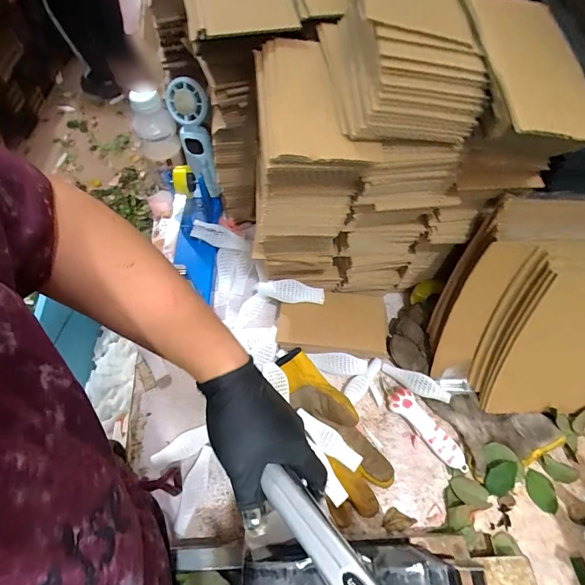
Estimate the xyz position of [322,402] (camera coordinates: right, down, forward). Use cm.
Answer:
(3.5, 12.9, 41.8)

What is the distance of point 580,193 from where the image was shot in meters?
0.33

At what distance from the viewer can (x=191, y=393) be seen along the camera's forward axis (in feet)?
1.54

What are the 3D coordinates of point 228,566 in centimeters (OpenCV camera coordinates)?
(-6.5, 28.0, 36.4)

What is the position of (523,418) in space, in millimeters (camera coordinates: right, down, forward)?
(297, 162, 457)

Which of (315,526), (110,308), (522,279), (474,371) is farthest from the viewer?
(474,371)

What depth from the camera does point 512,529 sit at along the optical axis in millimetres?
405

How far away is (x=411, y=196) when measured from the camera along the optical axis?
330 millimetres

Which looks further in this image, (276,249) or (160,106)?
(160,106)

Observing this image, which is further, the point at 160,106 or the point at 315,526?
the point at 160,106

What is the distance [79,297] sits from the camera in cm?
27.9

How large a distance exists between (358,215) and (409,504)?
1.107ft

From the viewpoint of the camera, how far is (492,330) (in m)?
0.42

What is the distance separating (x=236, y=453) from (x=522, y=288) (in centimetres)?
33.0

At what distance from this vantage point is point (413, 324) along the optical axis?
0.49 m

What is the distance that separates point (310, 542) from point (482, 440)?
0.30m

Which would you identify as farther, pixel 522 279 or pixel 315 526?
pixel 522 279

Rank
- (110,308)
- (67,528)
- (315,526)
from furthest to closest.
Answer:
(110,308)
(315,526)
(67,528)

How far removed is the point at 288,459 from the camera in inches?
10.69

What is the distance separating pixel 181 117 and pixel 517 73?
449 mm

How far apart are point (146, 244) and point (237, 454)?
0.17m

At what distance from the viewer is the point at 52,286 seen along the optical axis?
0.902 feet

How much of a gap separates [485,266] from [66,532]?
15.45 inches
